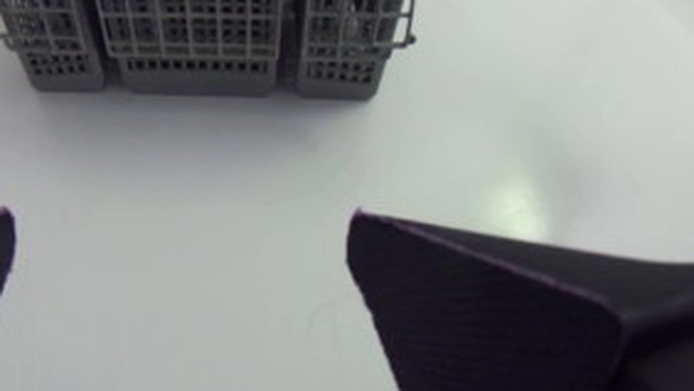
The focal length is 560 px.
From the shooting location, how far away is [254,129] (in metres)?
0.307

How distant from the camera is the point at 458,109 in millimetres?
337

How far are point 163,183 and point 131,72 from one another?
66 mm

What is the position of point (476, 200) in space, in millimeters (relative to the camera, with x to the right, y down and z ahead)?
(72, 5, 307)

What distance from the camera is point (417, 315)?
0.098 m

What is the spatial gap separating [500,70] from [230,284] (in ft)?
0.728

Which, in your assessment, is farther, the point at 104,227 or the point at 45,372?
the point at 104,227

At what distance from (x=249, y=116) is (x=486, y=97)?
5.88 inches

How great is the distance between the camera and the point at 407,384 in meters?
0.102

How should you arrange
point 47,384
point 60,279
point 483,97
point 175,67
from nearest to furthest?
point 47,384
point 60,279
point 175,67
point 483,97

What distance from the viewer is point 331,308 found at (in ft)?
0.874

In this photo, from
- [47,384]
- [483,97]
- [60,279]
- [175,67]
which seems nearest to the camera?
[47,384]

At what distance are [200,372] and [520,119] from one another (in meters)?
0.236

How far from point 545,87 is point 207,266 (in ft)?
0.802

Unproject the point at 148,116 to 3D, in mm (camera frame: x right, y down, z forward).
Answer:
(-112, -44, 300)

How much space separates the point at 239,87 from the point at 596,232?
0.228 meters

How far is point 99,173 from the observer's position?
0.277 metres

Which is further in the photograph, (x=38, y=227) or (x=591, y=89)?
(x=591, y=89)

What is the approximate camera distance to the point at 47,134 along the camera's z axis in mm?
283

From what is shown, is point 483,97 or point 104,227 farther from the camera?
point 483,97

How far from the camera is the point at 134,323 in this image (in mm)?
245

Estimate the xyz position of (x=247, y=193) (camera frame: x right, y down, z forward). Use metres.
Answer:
(-0.052, -0.001, 0.288)

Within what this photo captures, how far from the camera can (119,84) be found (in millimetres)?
306
